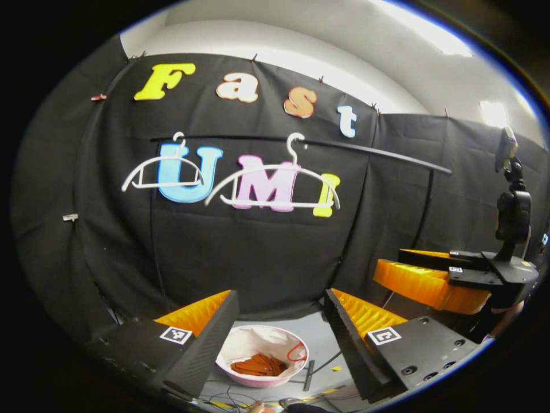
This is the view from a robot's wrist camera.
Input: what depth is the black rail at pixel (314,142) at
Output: The depth of the black rail at pixel (314,142) is 40.4 centimeters.
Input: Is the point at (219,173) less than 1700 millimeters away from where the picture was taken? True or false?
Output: True.
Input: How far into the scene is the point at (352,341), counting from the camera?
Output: Seen from the camera, the point at (352,341) lies at a depth of 6.8 centimeters.
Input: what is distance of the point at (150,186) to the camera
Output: The camera sees the point at (150,186) at a depth of 43.0 centimeters.
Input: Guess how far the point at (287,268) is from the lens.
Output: In this image, the depth of the point at (287,268) is roughly 117.4 centimeters.
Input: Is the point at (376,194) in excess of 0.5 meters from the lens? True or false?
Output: True.
